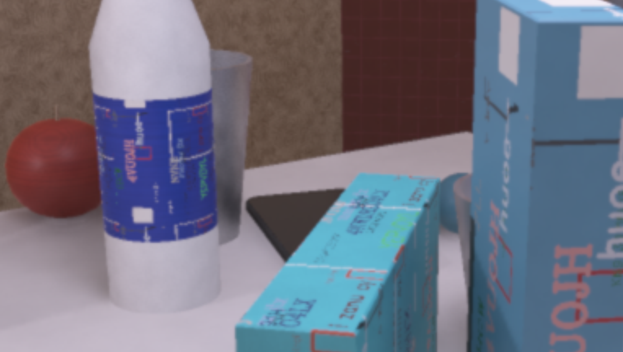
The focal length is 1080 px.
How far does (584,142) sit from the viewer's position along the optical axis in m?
0.33

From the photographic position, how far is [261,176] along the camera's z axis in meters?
0.83

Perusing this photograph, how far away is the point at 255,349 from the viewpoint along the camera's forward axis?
33.7 centimetres

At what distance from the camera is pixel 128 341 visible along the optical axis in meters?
0.55

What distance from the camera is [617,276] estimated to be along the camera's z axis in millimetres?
345

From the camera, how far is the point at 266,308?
0.35 meters

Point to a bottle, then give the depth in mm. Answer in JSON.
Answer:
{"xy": [152, 106], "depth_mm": 549}
